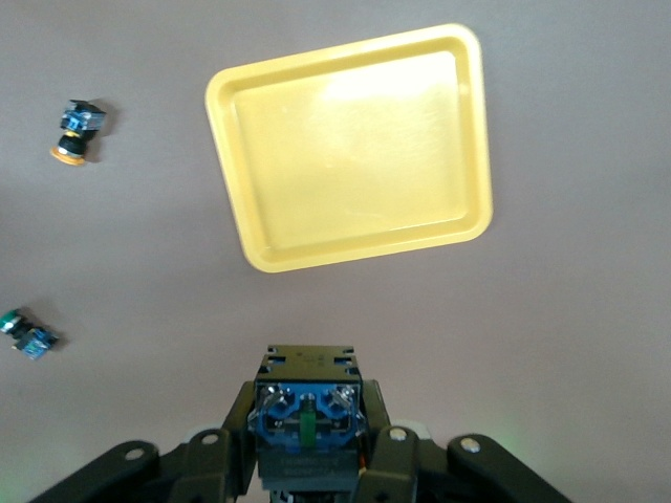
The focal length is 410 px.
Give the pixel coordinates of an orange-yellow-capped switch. <71, 146>
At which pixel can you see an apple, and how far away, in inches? no apple in this image
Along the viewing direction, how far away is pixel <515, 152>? approx. 20.7 inches
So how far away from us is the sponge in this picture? not visible
